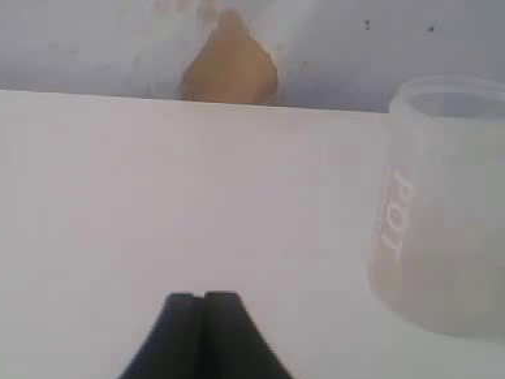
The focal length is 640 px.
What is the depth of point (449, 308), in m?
0.40
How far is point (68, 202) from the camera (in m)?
0.52
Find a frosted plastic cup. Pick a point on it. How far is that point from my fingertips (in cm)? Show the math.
Where the fingertips would meet: pixel (200, 328), depth ≈ 12.0 cm
Frosted plastic cup: pixel (475, 146), depth ≈ 33.4 cm
Forward = object depth − fingertip depth = 33.4 − 12.0 = 21.4 cm
Right of the fingertips ≈ 14.5 cm
Down from the fingertips ≈ -3.8 cm
Total distance = √(forward² + right² + down²) = √(21.4² + 14.5² + (-3.8)²) = 26.1 cm
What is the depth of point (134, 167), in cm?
58.3
